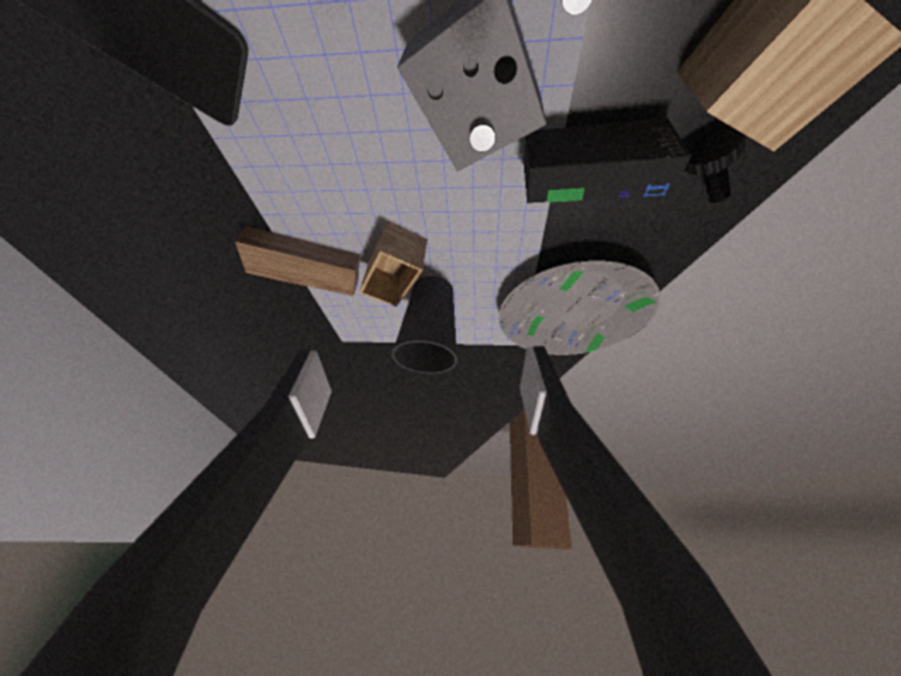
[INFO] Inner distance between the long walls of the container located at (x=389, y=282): 4.1 centimetres
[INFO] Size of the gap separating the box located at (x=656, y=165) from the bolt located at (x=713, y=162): 1.6 centimetres
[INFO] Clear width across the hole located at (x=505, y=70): 1.4 centimetres
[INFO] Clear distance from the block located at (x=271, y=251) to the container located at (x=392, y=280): 1.0 centimetres
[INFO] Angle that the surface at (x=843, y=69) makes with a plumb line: 90°
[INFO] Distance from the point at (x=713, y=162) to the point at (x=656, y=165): 5.5 centimetres
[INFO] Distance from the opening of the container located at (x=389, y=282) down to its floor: 4.5 centimetres
